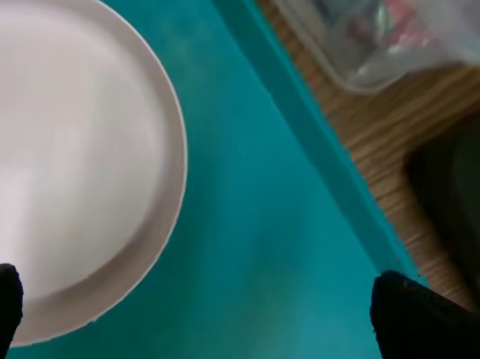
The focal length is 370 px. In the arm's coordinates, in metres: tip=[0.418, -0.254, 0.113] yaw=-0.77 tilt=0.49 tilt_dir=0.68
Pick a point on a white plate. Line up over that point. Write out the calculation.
White plate: pixel (2, 141)
Spot straight below the gripper: (183, 219)
Gap right in the image ≈ -0.097 m
Gap up in the image ≈ 0.043 m
Image right, in the arm's axes = (cos(yaw), sin(yaw)) = (cos(-0.77), sin(-0.77)) = (0.718, -0.696)
Image up, in the arm's axes = (-sin(yaw), cos(yaw)) = (0.696, 0.718)
Move = gap right × image right + gap up × image up = -0.097 × (0.718, -0.696) + 0.043 × (0.696, 0.718) = (-0.040, 0.098) m
Target = tip + move = (0.418, -0.254) + (-0.040, 0.098) = (0.378, -0.156) m
Length of the move = √((-0.040)² + 0.098²) = 0.106 m
Already lined up (within 0.02 m)? 0.106 ≥ 0.02, so no
